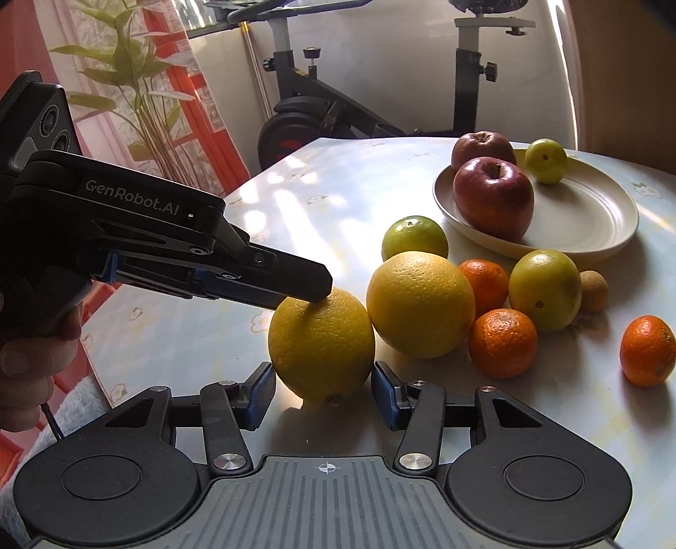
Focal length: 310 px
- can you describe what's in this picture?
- A gripper is at a yellow citrus fruit on a table with other fruit and a white plate holding apples, with an exercise bike in the background.
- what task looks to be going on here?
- picking up fruit
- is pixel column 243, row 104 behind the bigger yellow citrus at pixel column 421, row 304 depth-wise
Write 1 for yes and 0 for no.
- 1
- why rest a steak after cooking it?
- so it keeps its juices
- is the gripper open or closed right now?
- partly open, around a fruit
